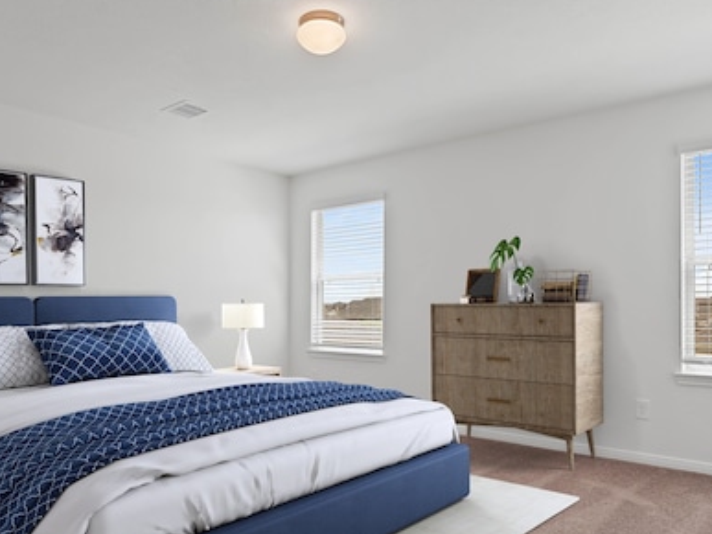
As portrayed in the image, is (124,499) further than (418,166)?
No

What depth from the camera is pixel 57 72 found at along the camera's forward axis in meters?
3.65

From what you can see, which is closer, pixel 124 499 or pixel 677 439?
pixel 124 499

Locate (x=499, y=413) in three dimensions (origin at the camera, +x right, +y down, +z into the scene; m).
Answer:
(0.97, 1.00, 4.28)

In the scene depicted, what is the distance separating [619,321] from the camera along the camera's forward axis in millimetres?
4369

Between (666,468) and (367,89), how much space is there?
3095 millimetres

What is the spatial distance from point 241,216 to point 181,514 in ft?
13.6

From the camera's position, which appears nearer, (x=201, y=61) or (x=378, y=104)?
(x=201, y=61)

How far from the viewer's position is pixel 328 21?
2932mm

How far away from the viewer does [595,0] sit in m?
2.95

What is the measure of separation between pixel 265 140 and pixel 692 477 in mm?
3835

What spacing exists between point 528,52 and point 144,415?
2.70 metres

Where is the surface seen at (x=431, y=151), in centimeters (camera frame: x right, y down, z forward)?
(62, -95, 538)

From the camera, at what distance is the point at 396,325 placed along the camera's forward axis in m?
5.56

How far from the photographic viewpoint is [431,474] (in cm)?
299

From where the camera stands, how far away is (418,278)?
543 cm

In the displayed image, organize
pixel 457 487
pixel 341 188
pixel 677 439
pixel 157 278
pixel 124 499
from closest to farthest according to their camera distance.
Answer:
pixel 124 499 → pixel 457 487 → pixel 677 439 → pixel 157 278 → pixel 341 188

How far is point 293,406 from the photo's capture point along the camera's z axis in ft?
8.97

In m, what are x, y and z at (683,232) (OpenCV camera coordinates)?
(2.10, -0.21, 4.16)

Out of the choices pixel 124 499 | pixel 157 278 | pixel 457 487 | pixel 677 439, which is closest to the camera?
pixel 124 499

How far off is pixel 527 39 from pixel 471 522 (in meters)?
2.44

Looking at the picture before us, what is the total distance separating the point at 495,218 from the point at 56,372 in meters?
3.33

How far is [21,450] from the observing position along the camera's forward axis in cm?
205
